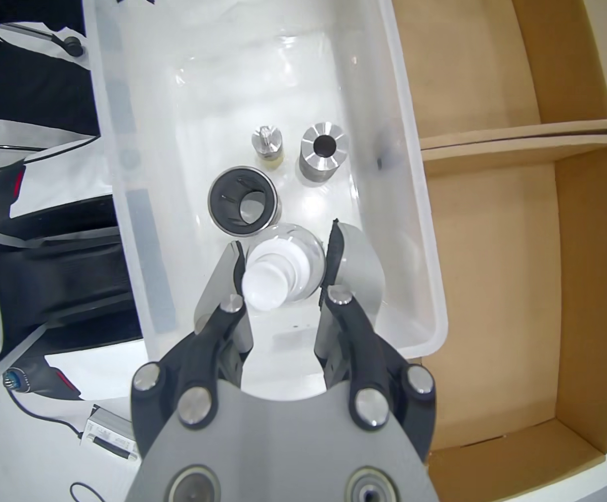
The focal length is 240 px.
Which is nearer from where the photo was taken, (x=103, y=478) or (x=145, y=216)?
(x=145, y=216)

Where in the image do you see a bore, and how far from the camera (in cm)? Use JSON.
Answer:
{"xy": [323, 153], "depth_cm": 18.6}

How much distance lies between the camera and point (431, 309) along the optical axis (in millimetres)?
158

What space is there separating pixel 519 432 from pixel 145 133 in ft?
1.78

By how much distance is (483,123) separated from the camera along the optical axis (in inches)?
9.09

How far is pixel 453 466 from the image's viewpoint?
0.818ft

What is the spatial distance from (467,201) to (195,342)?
27.3 centimetres

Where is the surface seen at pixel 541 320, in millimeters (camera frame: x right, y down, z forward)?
(267, 78, 255)

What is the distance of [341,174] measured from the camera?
9.26 inches

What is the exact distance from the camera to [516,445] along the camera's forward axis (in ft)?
0.83

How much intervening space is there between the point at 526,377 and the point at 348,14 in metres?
0.42

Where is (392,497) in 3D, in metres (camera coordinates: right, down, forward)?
(0.018, 0.049, 0.045)

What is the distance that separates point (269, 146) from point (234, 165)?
0.06m

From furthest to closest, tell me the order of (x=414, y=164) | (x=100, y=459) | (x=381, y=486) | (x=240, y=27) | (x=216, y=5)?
(x=100, y=459) > (x=240, y=27) > (x=216, y=5) > (x=414, y=164) > (x=381, y=486)

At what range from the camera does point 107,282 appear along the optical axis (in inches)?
20.88

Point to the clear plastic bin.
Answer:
(411, 155)

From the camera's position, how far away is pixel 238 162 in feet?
0.76

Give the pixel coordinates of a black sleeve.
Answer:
(241,201)

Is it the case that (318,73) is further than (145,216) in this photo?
Yes

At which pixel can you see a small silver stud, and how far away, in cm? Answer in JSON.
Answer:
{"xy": [266, 142], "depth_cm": 18.3}

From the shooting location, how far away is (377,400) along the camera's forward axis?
0.194 feet
